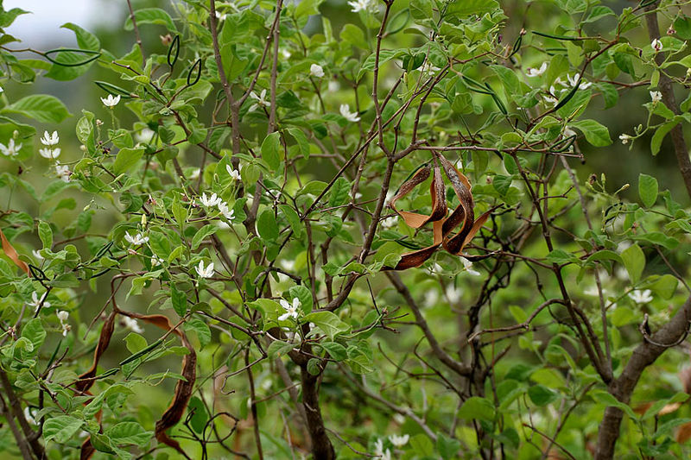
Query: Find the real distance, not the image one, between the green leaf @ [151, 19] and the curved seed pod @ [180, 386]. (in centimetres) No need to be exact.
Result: around 29 cm
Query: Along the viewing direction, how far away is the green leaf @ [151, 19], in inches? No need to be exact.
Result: around 32 in
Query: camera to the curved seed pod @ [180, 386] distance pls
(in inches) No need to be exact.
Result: around 30 in
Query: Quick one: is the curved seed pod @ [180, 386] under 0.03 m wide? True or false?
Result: true
